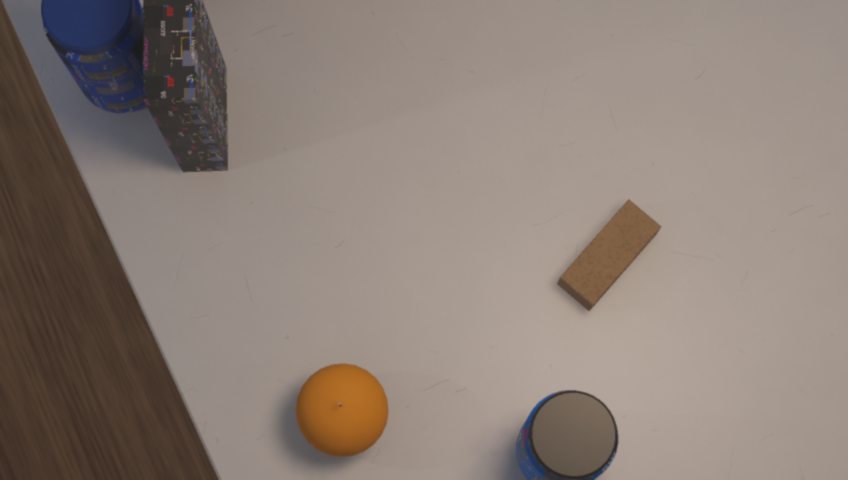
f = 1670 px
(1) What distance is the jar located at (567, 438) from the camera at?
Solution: Around 1.14 m.
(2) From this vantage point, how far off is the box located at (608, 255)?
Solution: Around 1.27 m.
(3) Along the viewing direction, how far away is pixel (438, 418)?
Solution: Around 1.27 m.
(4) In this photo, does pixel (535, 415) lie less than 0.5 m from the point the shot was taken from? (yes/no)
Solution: No.
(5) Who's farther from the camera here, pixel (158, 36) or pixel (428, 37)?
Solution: Pixel (428, 37).
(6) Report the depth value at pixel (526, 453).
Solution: Around 1.16 m.
